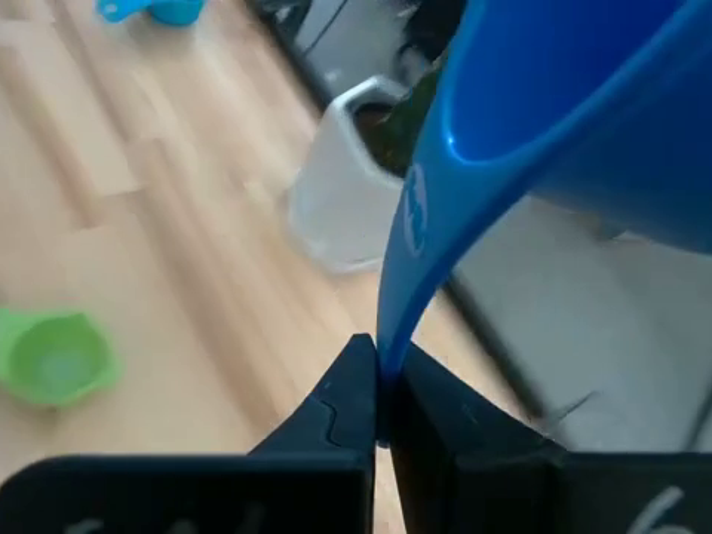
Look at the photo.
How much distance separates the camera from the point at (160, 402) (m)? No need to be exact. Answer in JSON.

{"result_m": 0.35}

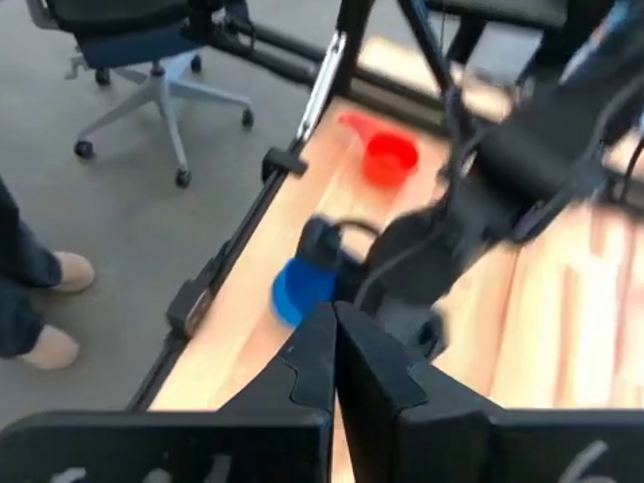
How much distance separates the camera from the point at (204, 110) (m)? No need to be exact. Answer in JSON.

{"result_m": 1.74}

